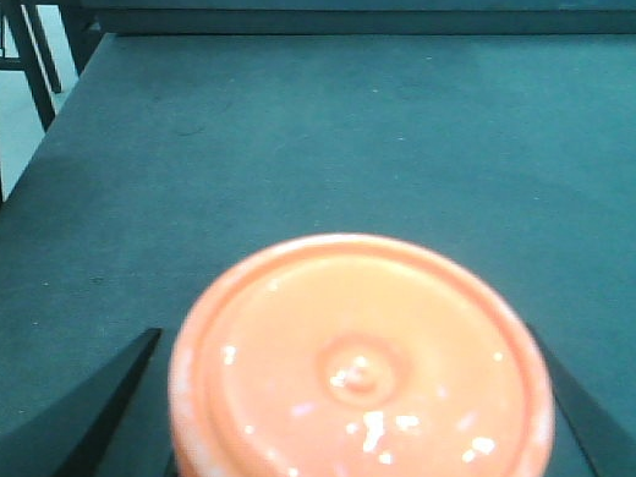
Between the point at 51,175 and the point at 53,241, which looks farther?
the point at 51,175

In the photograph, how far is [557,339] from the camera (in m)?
0.508

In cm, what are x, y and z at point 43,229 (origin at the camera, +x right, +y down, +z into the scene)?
(-27.2, -1.0, 60.9)

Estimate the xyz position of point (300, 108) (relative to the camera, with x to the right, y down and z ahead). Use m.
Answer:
(-0.023, -0.168, 0.769)

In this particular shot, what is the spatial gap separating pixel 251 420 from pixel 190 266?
1.621ft

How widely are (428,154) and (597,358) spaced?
29.8 cm

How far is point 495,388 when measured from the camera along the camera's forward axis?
0.089m

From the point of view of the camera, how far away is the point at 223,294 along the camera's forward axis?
0.330 feet

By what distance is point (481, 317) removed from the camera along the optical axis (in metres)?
0.098

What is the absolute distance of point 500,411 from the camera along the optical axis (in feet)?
0.286

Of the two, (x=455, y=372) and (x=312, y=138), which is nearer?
(x=455, y=372)

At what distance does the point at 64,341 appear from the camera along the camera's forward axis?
19.97 inches

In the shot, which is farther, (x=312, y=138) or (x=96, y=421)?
(x=312, y=138)

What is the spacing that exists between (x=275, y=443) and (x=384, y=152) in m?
0.636

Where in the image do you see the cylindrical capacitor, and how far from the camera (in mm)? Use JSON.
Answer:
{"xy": [362, 380], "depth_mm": 89}

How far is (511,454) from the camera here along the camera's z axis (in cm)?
8.3

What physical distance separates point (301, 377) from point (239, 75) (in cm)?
79.1

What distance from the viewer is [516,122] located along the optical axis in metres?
0.753
